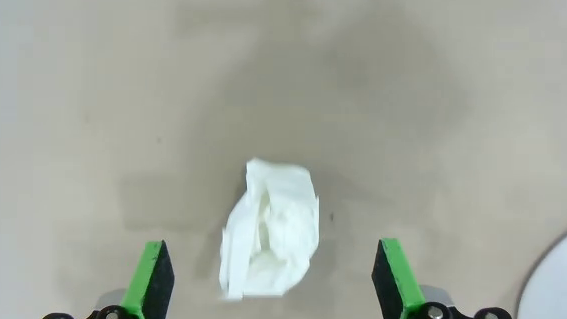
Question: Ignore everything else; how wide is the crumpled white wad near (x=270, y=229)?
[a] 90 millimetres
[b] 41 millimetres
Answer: [b]

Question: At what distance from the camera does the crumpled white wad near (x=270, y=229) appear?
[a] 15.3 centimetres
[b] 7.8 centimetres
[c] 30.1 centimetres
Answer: [a]

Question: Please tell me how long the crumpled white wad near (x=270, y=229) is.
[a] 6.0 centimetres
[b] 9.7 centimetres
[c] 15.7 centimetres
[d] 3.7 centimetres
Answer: [a]

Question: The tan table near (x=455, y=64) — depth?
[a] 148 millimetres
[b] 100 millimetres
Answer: [a]

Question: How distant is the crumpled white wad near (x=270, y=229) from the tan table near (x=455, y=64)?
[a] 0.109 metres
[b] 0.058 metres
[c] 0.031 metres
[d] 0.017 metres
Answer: [a]

